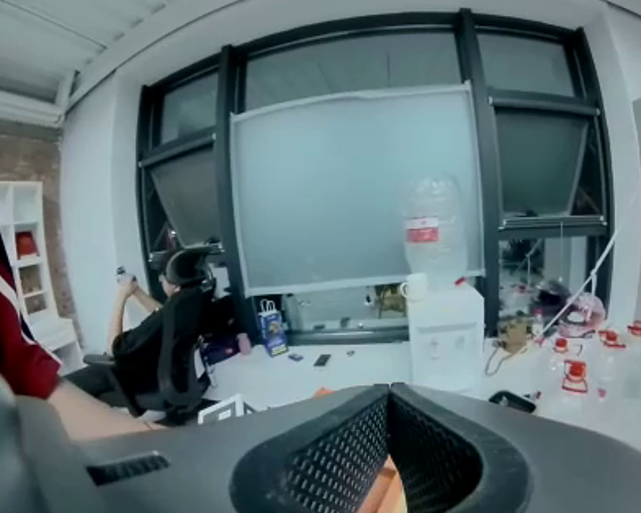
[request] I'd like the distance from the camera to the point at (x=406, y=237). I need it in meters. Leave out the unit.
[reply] 0.95
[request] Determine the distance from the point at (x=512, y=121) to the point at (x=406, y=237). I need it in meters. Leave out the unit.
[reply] 1.13
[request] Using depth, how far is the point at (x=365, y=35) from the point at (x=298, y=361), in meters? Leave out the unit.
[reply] 2.16
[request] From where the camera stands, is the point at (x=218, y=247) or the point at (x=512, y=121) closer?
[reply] point at (x=512, y=121)
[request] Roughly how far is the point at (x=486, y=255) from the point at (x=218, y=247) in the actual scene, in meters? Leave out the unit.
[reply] 1.74
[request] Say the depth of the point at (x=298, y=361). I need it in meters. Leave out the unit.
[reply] 1.46
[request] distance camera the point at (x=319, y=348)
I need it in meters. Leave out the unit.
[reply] 1.55
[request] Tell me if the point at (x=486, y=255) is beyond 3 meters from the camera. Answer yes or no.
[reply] no
